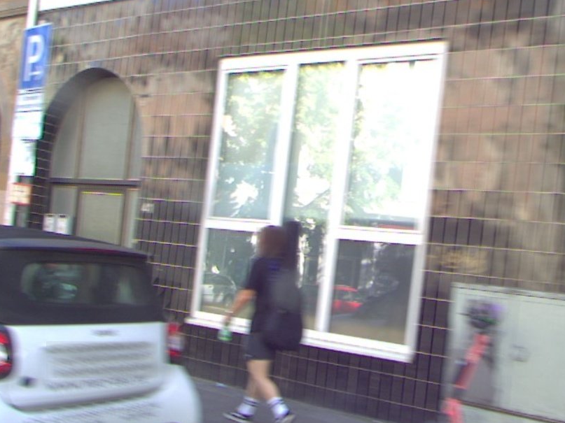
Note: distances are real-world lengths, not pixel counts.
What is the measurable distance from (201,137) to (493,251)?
3905mm

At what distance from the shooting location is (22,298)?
389 cm

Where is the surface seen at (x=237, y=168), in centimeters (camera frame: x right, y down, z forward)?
(-49, -47, 831)

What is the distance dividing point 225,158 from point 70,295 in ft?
14.9

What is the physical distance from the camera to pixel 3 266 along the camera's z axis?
3871 mm

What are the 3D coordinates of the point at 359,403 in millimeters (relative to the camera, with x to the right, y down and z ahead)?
(766, 1829, 6681)

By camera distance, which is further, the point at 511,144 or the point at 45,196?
the point at 45,196

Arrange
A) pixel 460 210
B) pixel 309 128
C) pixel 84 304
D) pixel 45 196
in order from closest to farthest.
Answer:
pixel 84 304 → pixel 460 210 → pixel 309 128 → pixel 45 196

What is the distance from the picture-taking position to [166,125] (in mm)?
8926

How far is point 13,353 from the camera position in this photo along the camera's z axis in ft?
12.3

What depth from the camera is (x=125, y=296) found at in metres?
4.31

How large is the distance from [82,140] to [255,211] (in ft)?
11.6

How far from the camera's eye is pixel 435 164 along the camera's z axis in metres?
6.53

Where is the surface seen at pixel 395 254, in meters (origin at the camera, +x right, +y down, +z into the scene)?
(1.12, 0.41, 6.79)

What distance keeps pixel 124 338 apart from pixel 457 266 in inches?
128

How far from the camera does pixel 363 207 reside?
7.15 metres

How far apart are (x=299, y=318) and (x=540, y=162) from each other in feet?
8.12

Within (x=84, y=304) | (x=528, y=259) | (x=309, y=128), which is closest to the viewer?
(x=84, y=304)

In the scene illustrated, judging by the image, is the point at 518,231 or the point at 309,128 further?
the point at 309,128

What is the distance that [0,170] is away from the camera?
11025 millimetres

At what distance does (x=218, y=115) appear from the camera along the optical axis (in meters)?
8.46

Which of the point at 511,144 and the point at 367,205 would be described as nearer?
the point at 511,144

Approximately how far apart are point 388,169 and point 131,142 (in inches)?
158
